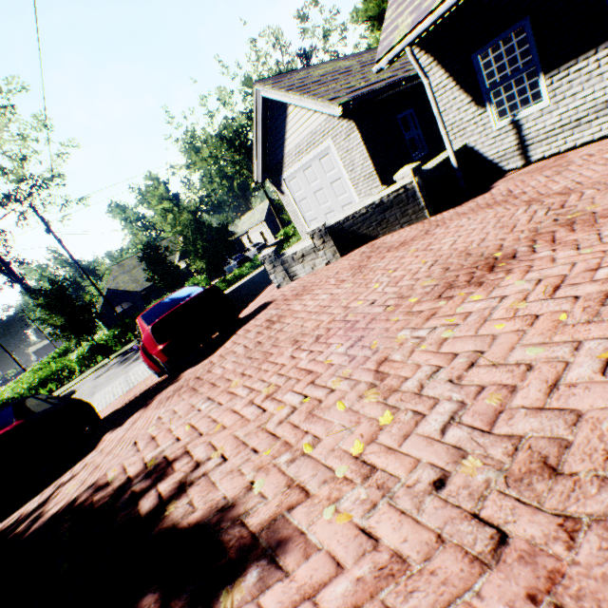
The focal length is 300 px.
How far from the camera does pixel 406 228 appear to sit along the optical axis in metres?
6.54

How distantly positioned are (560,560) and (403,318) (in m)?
2.18

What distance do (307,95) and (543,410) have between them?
33.4ft

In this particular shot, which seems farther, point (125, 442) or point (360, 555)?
point (125, 442)

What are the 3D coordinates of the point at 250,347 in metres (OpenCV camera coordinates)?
(-0.85, 0.68, 4.82)

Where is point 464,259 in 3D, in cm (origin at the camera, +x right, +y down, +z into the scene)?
(198, -55, 376)

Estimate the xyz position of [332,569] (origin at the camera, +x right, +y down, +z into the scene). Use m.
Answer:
(0.14, 1.27, 1.45)

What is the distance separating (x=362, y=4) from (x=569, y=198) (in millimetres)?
23888

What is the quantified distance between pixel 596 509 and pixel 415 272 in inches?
125

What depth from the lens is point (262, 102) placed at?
10555 mm

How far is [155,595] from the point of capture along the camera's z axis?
1.82 meters

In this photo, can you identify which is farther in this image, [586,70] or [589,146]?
[589,146]

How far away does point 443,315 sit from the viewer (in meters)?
2.84

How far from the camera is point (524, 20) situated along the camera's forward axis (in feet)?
18.3

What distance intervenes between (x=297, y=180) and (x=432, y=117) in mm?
5507

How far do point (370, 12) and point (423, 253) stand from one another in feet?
76.4

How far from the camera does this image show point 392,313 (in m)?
3.36

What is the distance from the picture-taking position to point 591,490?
1.23m

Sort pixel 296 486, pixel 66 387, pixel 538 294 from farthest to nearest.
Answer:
pixel 66 387
pixel 538 294
pixel 296 486

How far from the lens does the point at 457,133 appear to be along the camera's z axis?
24.3 ft

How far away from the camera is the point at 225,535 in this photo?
1938 mm

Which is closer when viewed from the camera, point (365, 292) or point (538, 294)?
point (538, 294)

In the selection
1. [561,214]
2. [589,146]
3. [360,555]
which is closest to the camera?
[360,555]
